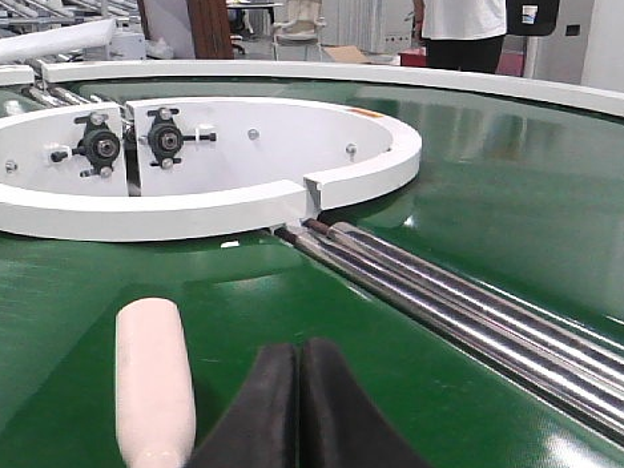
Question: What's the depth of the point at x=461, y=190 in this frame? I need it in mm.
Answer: Somewhere near 833 millimeters.

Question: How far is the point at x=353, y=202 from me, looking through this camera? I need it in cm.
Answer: Looks like 74.2 centimeters.

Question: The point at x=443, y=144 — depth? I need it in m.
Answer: It's about 1.069 meters away.

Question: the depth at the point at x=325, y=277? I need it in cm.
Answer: It's roughly 58.4 centimeters from the lens.

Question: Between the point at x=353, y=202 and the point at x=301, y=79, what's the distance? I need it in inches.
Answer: Estimated: 40.7 inches.

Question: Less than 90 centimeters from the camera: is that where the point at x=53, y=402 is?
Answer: Yes.

